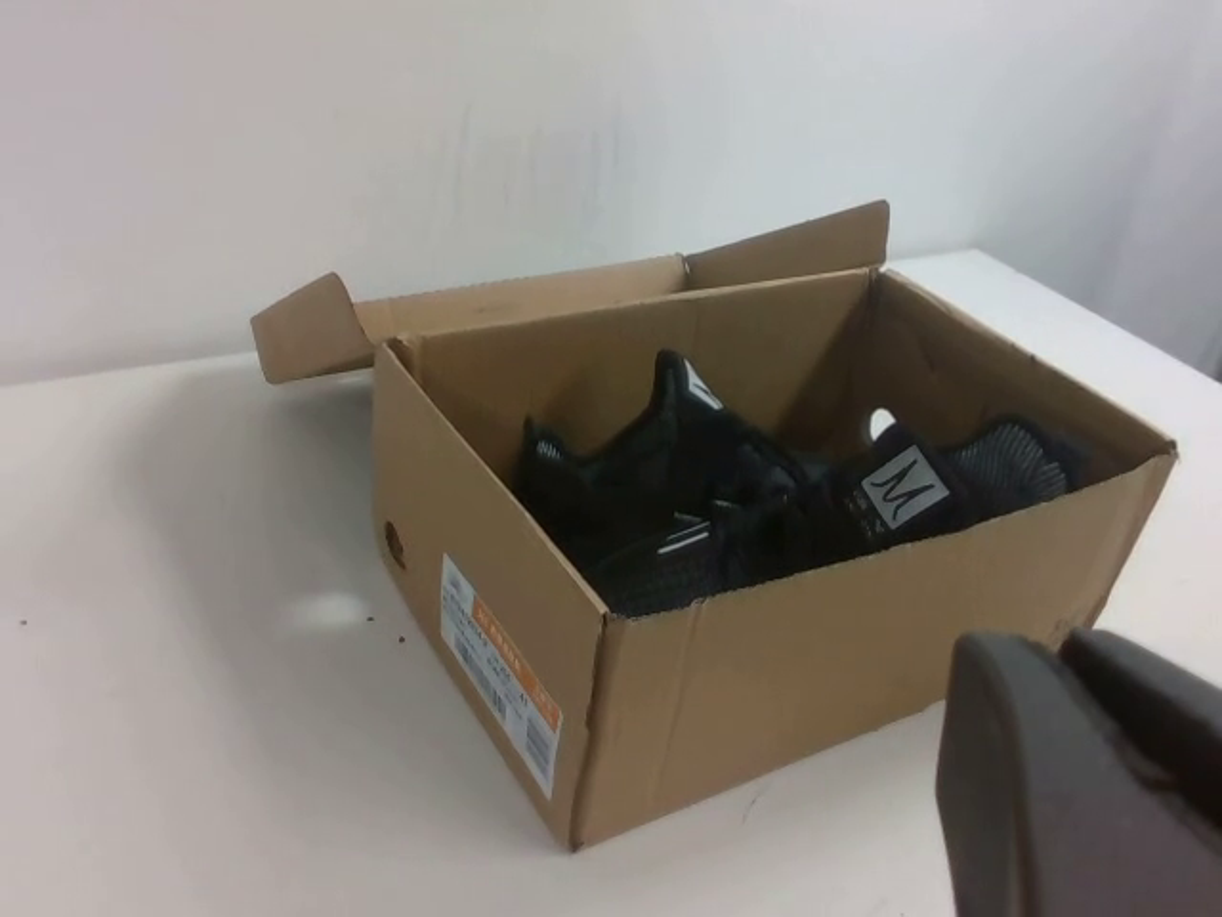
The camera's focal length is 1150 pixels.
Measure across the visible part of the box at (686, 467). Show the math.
Actual span ~ 34.0 cm
Edges: (398, 586), (1001, 339)
Apparent span = sqrt((1001 - 398)**2 + (586 - 339)**2) = 652 px
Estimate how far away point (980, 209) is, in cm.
105.6
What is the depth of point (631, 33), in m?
0.774
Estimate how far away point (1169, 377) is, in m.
0.922
